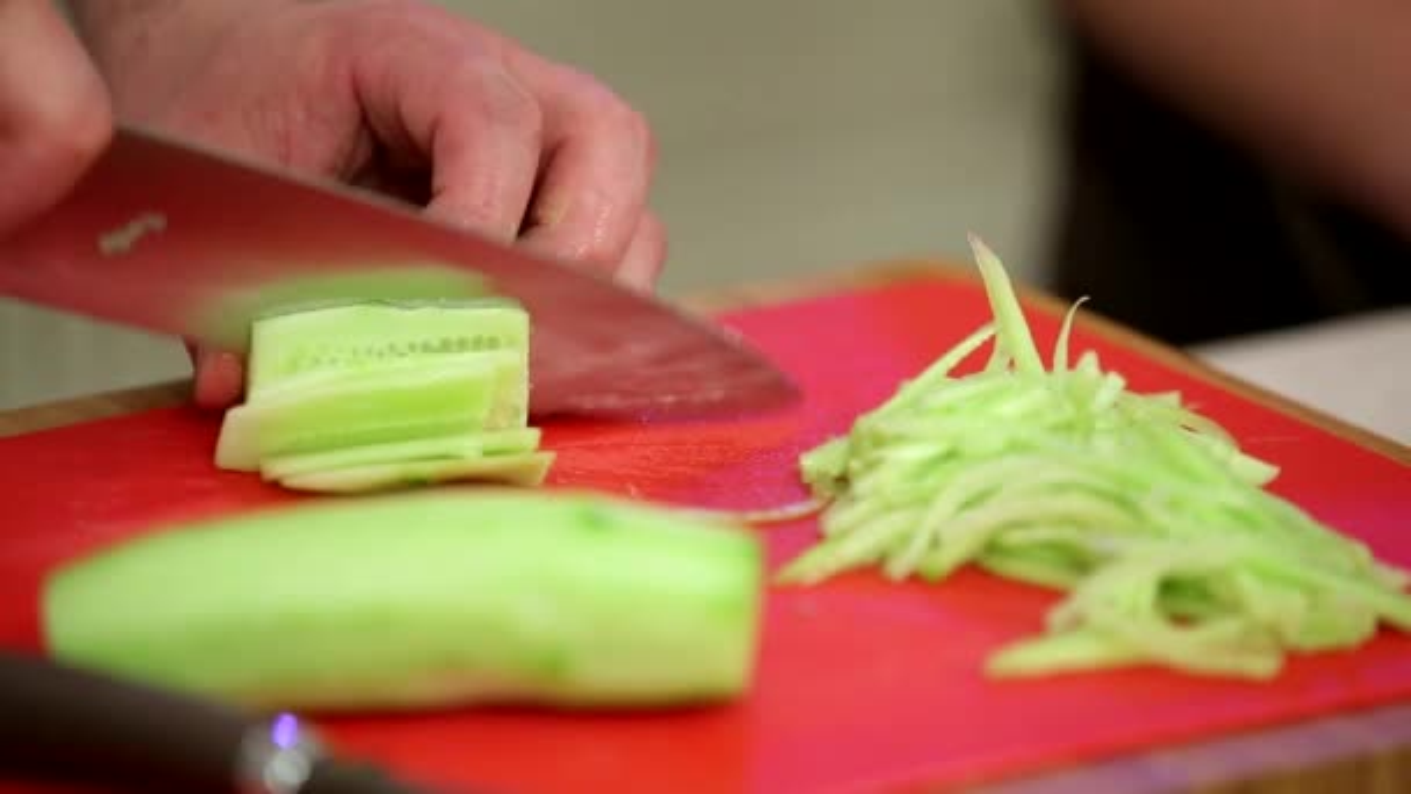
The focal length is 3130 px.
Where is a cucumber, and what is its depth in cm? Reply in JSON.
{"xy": [425, 607], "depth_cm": 56.3}
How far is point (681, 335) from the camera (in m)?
0.717
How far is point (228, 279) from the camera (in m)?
0.704
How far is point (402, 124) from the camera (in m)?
0.770
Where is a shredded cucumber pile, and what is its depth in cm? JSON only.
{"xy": [1091, 516], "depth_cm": 63.2}
